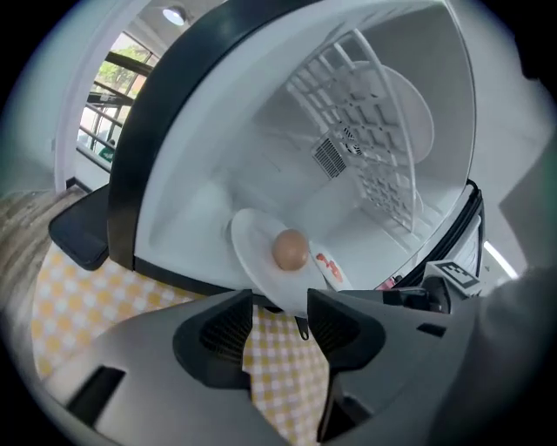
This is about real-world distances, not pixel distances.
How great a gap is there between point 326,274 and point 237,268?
0.181 m

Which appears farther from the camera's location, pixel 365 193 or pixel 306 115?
pixel 365 193

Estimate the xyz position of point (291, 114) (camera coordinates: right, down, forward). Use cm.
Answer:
(2.2, -19.8, 19.6)

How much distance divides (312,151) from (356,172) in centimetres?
12.8

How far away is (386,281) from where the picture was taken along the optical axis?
9.06 inches

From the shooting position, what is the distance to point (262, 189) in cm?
26.8

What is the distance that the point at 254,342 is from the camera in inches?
4.73

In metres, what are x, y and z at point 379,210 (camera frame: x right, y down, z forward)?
(0.268, -0.038, 0.303)

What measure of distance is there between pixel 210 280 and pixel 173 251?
0.112 feet

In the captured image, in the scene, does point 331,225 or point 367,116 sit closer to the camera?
point 367,116

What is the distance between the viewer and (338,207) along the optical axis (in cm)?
35.0

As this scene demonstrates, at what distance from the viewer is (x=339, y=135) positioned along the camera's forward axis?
0.676ft

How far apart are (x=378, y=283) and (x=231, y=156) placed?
40.1 centimetres

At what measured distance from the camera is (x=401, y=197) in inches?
7.05

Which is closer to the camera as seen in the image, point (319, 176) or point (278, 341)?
point (278, 341)

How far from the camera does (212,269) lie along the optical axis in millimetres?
95

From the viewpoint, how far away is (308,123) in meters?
0.212
